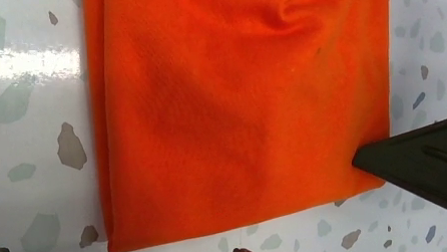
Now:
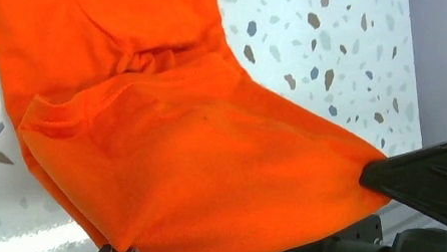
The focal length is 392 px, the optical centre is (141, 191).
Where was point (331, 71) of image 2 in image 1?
out of view
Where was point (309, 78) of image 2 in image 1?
out of view
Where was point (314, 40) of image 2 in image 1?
out of view
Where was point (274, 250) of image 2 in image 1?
moved
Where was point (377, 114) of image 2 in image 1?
out of view
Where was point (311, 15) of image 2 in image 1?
out of view
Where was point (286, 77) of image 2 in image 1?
out of view
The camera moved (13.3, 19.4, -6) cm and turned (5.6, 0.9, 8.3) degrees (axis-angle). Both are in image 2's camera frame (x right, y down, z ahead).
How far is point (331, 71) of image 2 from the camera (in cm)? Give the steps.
Match in image 1: out of view, so can't triangulate
Estimated depth ≈ 44.7 cm
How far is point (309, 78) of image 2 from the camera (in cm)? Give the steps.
Match in image 1: out of view, so can't triangulate
Estimated depth ≈ 42.9 cm
